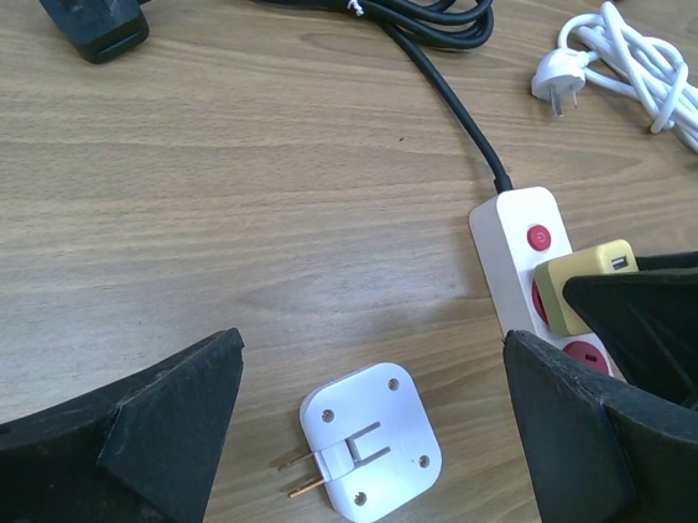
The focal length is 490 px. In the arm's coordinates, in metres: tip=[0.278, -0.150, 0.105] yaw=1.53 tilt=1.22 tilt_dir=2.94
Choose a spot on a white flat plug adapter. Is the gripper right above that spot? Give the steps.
White flat plug adapter: pixel (371, 443)
Going straight down, the gripper lands at: (300, 374)
Error right in the image ≈ 0.031 m
Error up in the image ≈ -0.033 m
Image right, in the arm's axes = (cos(yaw), sin(yaw)) = (cos(1.53), sin(1.53)) = (0.041, 0.999)
Image up, in the arm's axes = (-sin(yaw), cos(yaw)) = (-0.999, 0.041)
Move = error right · image right + error up · image up = 0.031 · (0.041, 0.999) + (-0.033) · (-0.999, 0.041) = (0.034, 0.030) m
New position = tip + move = (0.278, -0.150) + (0.034, 0.030) = (0.312, -0.120) m
Distance to move = √(0.034² + 0.030²) = 0.045 m
Lined up (within 0.02 m)? 0.045 ≥ 0.02, so no
